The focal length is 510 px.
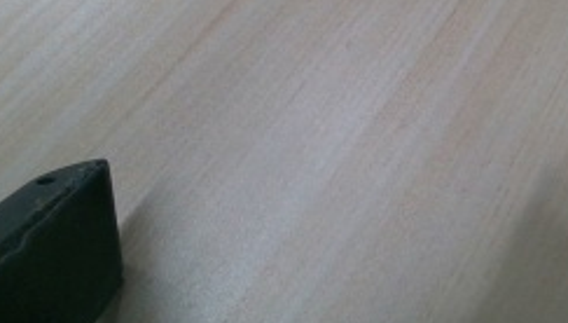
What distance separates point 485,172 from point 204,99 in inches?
2.54

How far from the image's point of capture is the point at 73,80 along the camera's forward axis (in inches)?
4.80

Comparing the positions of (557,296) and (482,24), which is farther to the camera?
(482,24)

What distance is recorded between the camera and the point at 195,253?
4.08 inches

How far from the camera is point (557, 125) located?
11.0 cm

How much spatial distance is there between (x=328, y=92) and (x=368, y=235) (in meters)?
0.04

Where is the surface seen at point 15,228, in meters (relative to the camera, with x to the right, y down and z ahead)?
(-0.035, 0.009, 0.068)

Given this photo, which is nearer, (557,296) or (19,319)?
(19,319)

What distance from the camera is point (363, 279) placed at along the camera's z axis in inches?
3.91

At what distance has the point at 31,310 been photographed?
0.222 ft

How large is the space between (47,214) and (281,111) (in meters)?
0.06

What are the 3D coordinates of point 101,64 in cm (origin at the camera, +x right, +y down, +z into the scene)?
(-4.3, -2.3, 12.3)

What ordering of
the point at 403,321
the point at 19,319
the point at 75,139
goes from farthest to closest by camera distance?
the point at 75,139 > the point at 403,321 > the point at 19,319

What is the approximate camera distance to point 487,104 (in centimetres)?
11.4

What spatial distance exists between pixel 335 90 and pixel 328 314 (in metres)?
0.05

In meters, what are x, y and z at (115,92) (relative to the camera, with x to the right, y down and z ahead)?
(-0.039, -0.016, 0.120)

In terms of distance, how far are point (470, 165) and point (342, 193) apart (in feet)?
0.09

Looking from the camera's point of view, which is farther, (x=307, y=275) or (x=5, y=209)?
(x=307, y=275)

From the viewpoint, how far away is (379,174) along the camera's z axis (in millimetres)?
108

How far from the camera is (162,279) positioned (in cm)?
10.2

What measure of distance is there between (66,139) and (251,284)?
0.175ft

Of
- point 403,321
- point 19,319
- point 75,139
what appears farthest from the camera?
point 75,139

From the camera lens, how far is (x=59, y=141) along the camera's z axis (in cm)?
11.6
